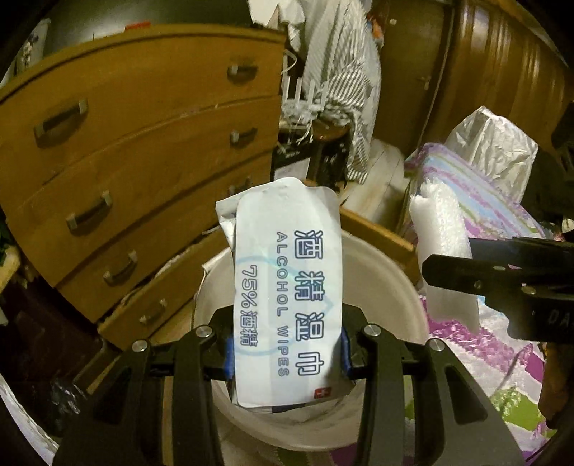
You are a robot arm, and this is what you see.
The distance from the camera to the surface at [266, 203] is 9.5 cm.
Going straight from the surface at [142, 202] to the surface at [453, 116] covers 214.1 cm.
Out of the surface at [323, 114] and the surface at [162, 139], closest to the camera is the surface at [162, 139].
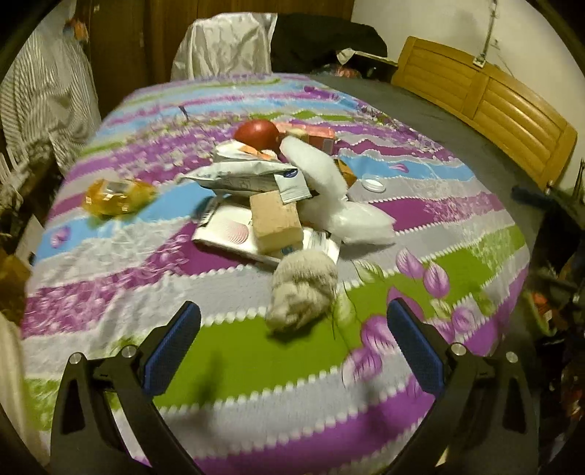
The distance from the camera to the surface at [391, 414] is 11.7 cm.
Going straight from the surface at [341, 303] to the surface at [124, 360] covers 15.8 cm.
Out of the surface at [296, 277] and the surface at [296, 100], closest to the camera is the surface at [296, 277].
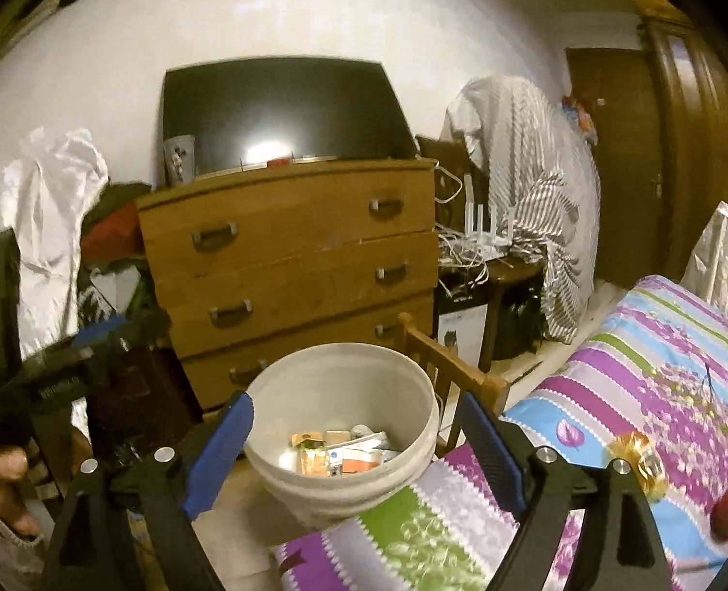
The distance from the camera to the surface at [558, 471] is 5.9 cm.
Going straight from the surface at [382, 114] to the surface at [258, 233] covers 67.1 cm.
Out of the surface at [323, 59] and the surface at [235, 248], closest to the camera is the surface at [235, 248].
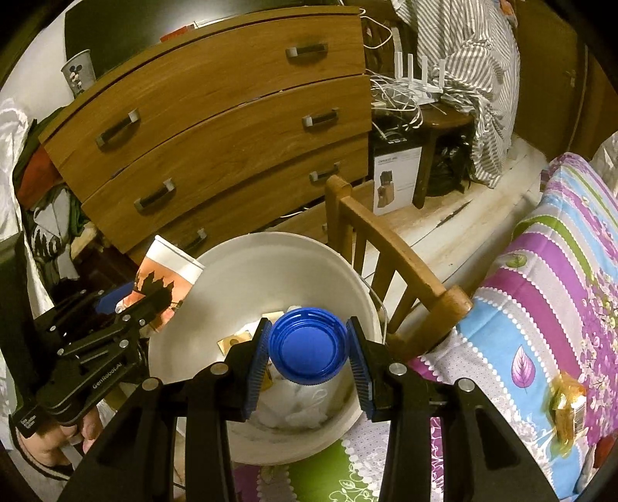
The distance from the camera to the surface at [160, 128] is 33.4 cm.
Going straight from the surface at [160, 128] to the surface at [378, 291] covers 49.0 cm.
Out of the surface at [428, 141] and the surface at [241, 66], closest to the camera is the surface at [241, 66].
